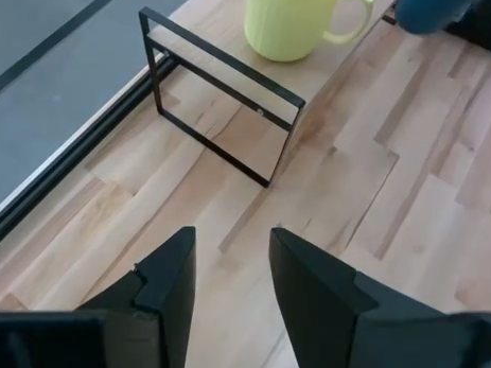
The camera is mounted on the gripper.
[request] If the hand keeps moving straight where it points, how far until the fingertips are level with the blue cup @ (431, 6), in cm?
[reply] 30.0 cm
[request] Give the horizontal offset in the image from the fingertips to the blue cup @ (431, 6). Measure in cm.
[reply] 22.8 cm to the right
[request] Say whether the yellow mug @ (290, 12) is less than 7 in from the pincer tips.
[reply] No
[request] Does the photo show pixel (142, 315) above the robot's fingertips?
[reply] No
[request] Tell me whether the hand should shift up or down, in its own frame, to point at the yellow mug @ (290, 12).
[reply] Up
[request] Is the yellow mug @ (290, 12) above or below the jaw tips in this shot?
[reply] Above
